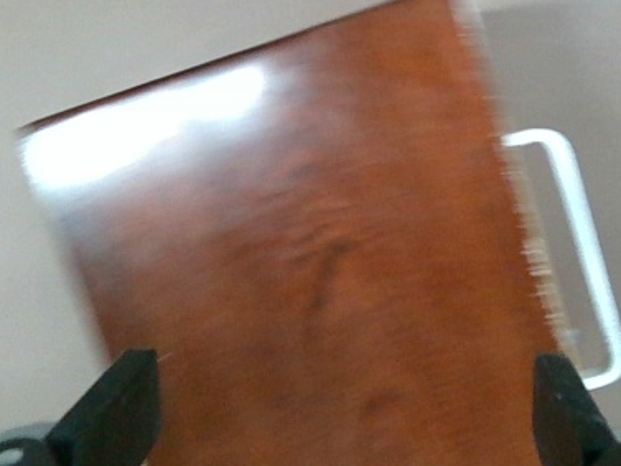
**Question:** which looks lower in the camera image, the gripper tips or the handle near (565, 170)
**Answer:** The gripper tips

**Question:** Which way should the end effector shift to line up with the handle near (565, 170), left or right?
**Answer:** right

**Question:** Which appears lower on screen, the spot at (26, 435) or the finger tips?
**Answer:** The spot at (26, 435)

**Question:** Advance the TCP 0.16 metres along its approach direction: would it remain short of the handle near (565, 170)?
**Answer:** Yes

